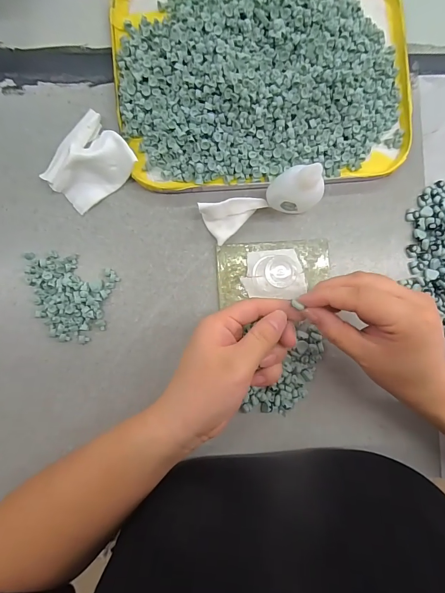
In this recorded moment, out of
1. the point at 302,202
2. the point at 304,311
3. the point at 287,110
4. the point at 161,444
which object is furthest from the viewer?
the point at 287,110

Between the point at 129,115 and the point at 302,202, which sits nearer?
the point at 302,202

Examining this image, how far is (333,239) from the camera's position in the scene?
1.043 feet

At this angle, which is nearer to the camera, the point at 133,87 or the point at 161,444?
the point at 161,444

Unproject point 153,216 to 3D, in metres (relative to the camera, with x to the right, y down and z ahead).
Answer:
(-0.066, -0.076, 0.310)

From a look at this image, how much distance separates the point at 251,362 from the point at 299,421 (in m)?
0.128

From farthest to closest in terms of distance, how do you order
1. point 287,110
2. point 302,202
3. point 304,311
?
point 287,110
point 302,202
point 304,311

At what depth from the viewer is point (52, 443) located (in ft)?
0.975

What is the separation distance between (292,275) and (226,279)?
0.063 meters

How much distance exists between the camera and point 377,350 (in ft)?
0.734

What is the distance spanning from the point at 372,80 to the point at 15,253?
1.226 ft

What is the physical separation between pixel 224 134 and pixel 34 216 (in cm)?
19.0

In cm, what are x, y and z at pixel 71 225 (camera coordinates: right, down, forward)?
(-14.0, -6.6, 30.3)

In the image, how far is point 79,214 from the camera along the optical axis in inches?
11.96

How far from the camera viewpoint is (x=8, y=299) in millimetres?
301

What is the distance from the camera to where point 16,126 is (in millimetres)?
303

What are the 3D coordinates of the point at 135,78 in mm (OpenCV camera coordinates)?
(-80, -199, 297)

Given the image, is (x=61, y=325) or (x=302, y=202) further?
(x=61, y=325)

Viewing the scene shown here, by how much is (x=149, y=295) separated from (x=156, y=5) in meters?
0.274

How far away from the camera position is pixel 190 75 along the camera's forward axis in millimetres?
292

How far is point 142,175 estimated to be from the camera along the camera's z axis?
299 millimetres

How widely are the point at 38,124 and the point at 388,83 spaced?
336 mm

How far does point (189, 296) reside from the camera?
310 mm
